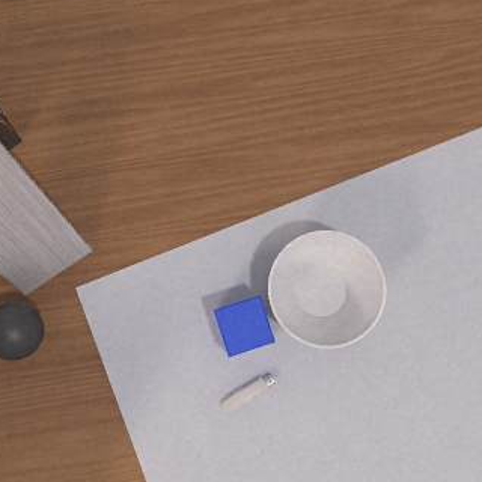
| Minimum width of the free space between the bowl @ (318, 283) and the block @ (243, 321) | 0.6 centimetres |
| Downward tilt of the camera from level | 82 deg |
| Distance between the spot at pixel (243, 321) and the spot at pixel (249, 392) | 6.0 centimetres |
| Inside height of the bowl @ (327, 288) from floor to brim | 3.2 centimetres |
